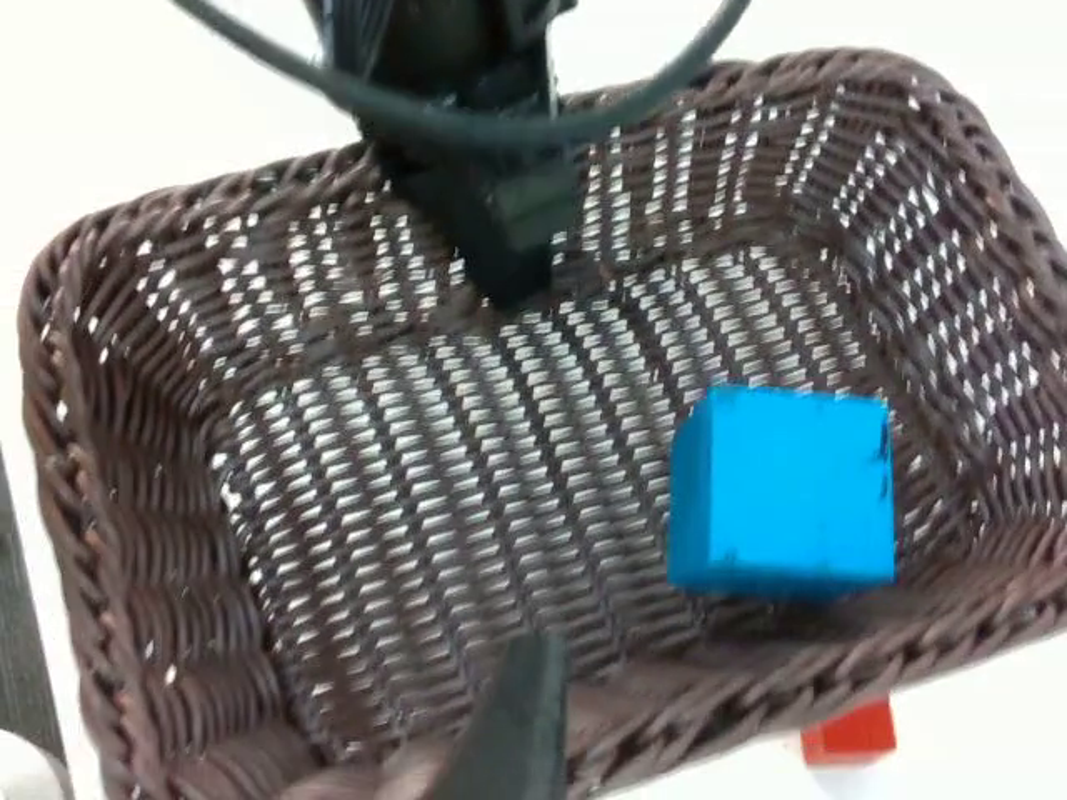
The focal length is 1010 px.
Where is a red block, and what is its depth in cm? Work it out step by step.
Location: (857, 737)
Opposite edges: (804, 755), (892, 725)
Size in the image = √((892 − 804)² + (755 − 725)²) = 93 px
Real size ≈ 3.7 cm
Distance = focal length × real size / size in the image = 1010 × 3.7 / 93 = 40.2 cm
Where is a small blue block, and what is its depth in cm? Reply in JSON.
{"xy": [779, 474], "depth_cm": 37.9}
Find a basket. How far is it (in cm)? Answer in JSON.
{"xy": [327, 475], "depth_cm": 42.9}
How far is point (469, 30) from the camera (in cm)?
26.5
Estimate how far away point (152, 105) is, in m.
0.547
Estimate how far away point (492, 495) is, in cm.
42.9
